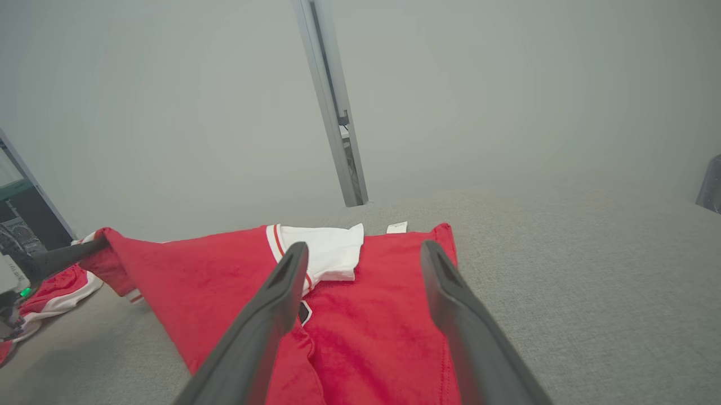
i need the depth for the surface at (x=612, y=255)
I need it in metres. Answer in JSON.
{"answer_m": 0.258}
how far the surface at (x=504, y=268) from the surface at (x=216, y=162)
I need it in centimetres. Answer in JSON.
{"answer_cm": 77.3}
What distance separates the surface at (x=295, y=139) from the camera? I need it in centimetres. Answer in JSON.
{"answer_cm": 73.4}
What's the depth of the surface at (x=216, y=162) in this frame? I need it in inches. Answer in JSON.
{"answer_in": 30.5}
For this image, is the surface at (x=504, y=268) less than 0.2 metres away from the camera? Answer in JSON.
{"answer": false}
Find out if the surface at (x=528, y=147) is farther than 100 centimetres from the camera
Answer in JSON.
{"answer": false}
